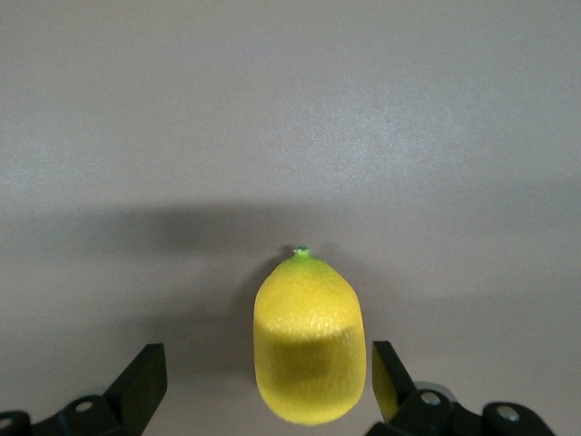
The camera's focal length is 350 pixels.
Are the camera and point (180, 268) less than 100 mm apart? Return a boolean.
False
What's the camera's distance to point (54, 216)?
Approx. 208 mm.
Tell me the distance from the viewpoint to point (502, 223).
Approx. 208 mm.
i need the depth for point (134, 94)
Approx. 200 mm.
